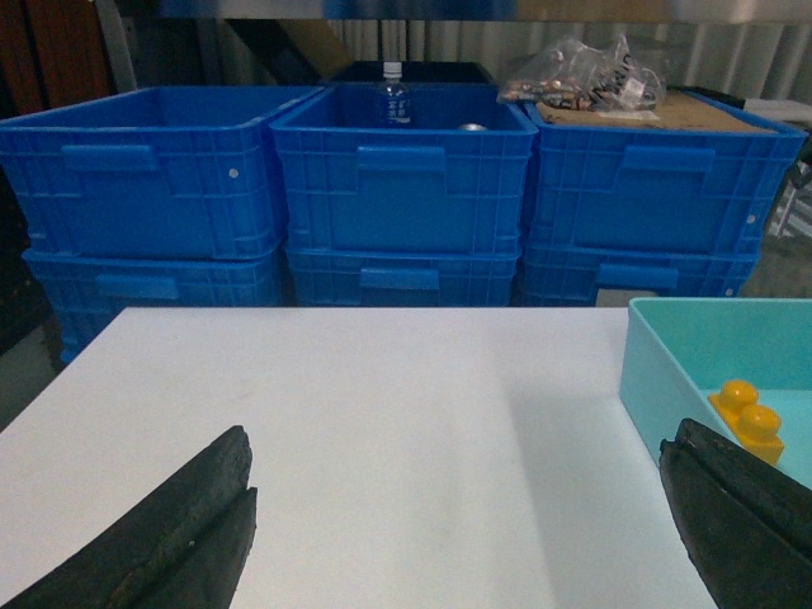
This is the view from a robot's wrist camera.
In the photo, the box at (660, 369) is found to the right of the gripper.
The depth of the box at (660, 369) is 40.1 centimeters.
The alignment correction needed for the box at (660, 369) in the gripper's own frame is 18.2 centimeters to the right and 16.9 centimeters down.
